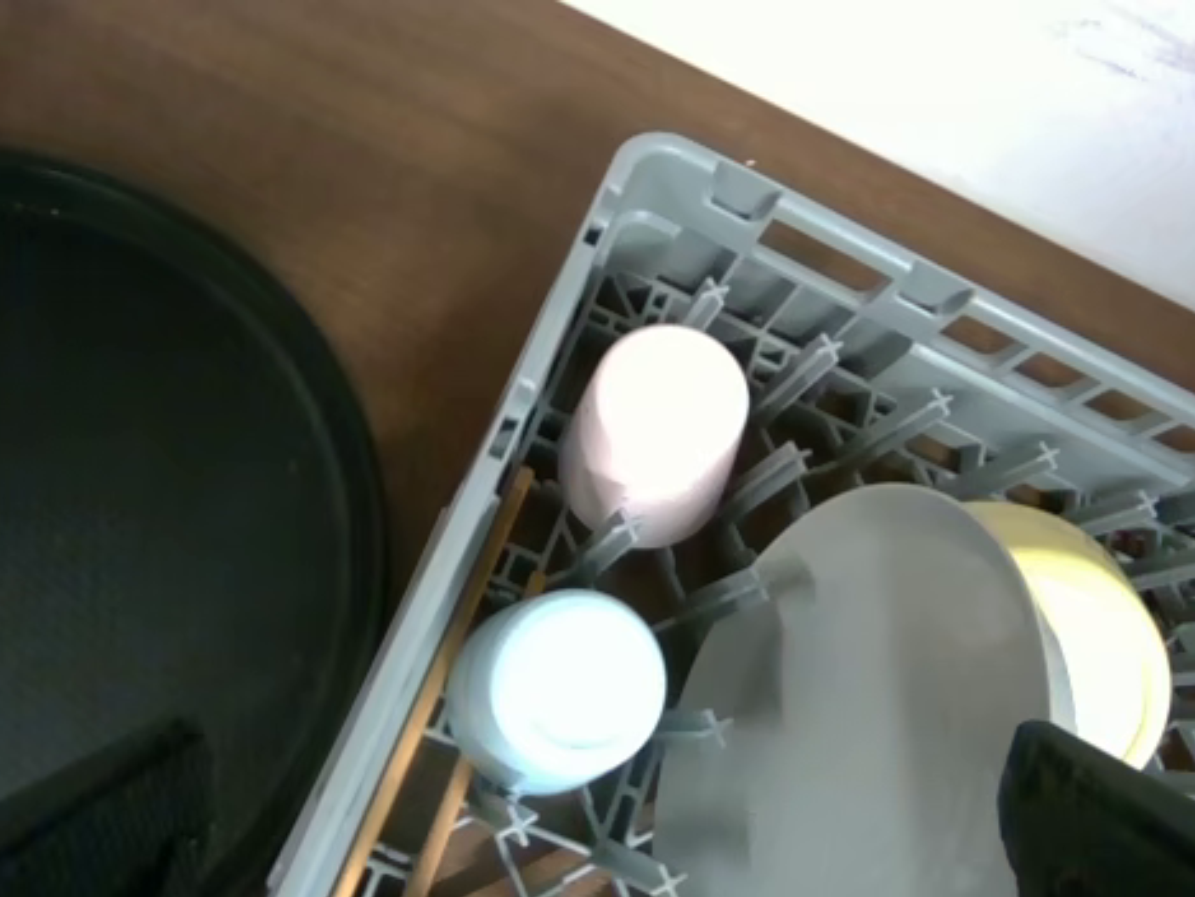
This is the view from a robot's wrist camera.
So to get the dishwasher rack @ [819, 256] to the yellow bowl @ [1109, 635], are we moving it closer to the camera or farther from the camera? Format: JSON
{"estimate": "closer"}
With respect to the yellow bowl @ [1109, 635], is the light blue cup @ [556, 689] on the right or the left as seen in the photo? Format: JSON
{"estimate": "left"}
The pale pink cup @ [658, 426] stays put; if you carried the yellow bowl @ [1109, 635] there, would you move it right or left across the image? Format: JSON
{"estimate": "left"}
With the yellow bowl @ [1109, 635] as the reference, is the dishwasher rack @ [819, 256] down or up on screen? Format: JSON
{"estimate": "up"}
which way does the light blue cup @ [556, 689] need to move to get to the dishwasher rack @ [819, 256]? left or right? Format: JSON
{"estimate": "right"}
